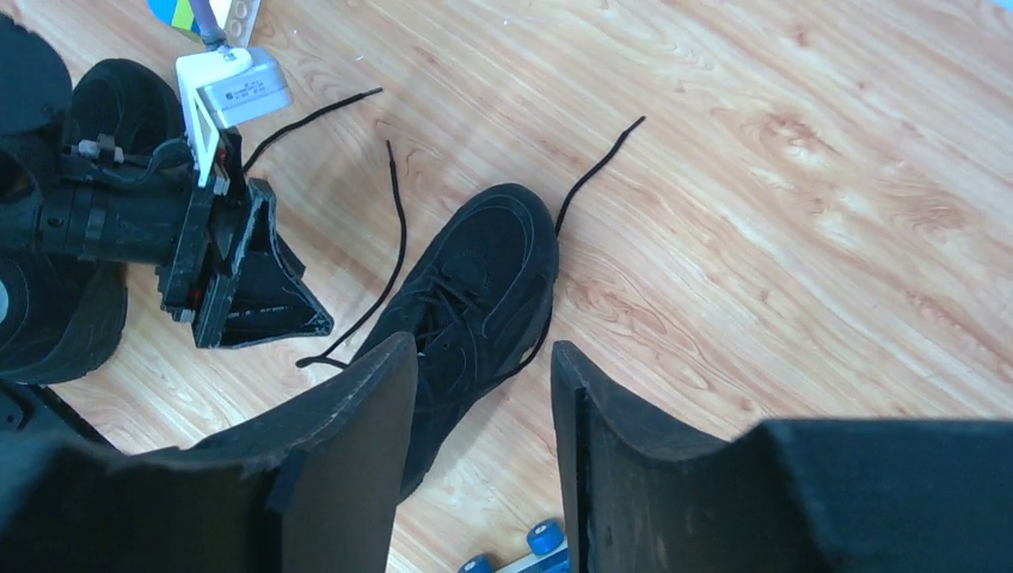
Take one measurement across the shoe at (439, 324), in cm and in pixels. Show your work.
True size ≈ 10.2 cm
Edge pixels: (396, 293), (508, 375)
Apparent size = √((508 - 396)² + (375 - 293)²) = 139 px
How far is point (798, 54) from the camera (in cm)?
38.0
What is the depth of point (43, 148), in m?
0.217
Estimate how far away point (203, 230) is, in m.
0.271
